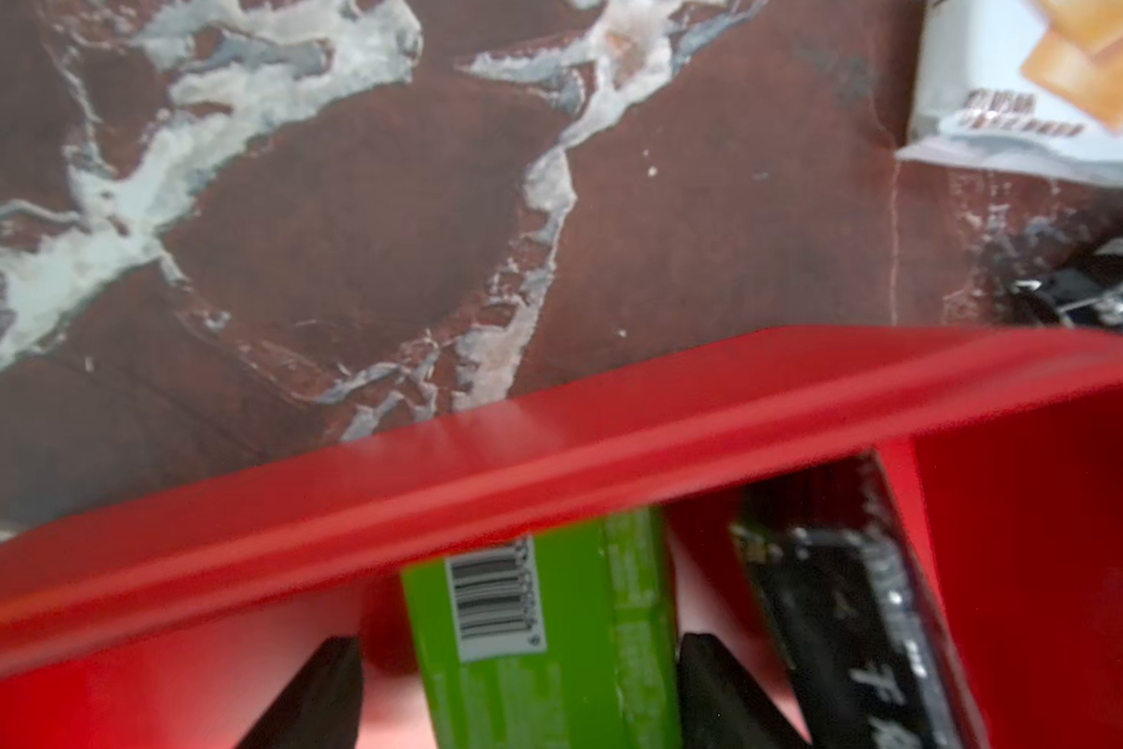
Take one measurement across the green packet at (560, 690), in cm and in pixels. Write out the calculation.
Real span ~ 3.9 cm
Edge pixels: (433, 715), (675, 669)
Span in pixels = sqrt((675 - 433)**2 + (715 - 669)**2) = 246 px
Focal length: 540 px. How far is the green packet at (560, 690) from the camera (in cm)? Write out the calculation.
Depth = focal length * real span / span in pixels = 540 * 3.9 / 246 = 8.6 cm
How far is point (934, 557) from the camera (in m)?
0.102
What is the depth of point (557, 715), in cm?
8.3
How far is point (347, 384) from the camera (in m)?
0.104
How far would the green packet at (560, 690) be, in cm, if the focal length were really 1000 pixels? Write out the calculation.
Depth = focal length * real span / span in pixels = 1000 * 3.9 / 246 = 15.9 cm
